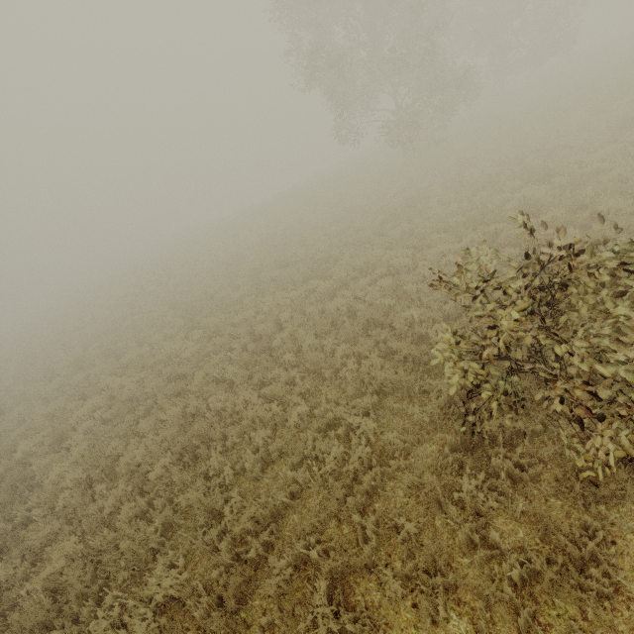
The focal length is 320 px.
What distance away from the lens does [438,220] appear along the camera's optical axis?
1170cm

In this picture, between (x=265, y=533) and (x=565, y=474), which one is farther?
(x=265, y=533)

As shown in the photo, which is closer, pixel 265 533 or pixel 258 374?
pixel 265 533

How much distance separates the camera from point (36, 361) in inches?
736

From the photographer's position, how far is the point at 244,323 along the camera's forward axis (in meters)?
11.8

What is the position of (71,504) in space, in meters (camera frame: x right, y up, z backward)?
(-5.47, -4.19, -7.08)

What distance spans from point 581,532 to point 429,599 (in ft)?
6.03

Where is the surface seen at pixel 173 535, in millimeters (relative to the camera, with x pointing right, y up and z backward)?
(-2595, -3959, -5746)

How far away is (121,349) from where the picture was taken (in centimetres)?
1373

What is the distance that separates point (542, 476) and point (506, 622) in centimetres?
183

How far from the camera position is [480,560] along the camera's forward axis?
3664 millimetres

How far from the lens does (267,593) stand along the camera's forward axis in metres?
4.38

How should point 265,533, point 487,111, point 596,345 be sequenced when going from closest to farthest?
point 596,345
point 265,533
point 487,111

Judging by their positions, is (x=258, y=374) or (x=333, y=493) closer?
(x=333, y=493)

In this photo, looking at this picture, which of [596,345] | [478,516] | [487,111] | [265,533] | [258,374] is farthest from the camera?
[487,111]

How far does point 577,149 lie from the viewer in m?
12.0

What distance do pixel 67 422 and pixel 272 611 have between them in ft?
33.1

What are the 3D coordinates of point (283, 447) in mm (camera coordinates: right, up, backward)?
(-650, -2551, -6207)

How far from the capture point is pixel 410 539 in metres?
4.22

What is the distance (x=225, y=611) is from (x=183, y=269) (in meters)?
21.6

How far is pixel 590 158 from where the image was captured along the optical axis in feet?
34.5

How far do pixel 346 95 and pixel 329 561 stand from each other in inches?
940
